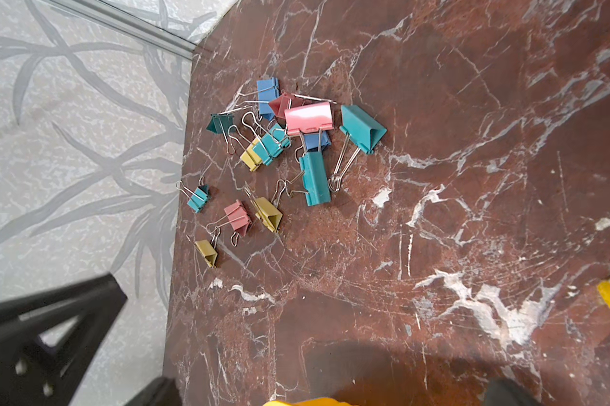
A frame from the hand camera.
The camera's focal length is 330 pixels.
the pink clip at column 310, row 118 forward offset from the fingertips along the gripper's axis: 0.28 meters
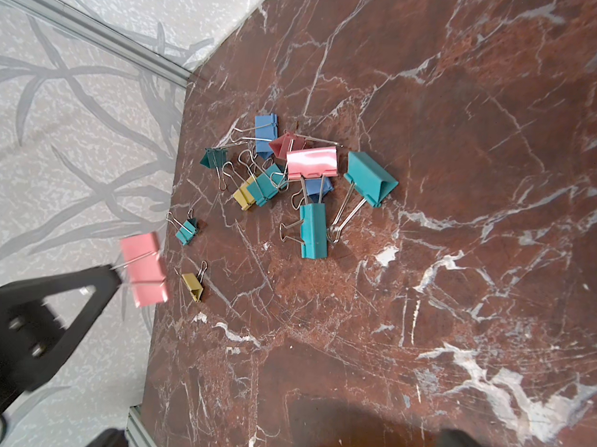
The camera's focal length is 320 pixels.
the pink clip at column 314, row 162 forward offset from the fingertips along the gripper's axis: 0.26 meters
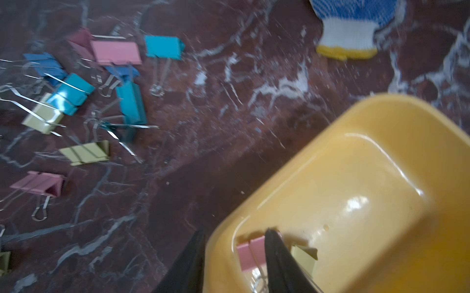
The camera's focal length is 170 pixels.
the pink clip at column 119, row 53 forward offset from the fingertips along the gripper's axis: 0.19 meters
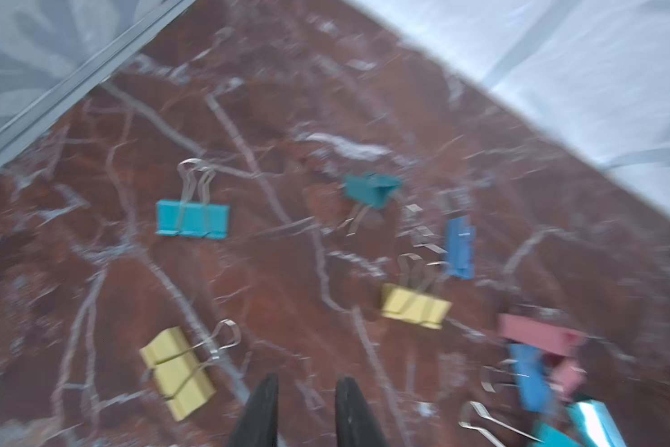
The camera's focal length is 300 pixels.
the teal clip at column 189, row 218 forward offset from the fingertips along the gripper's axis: 0.15 meters
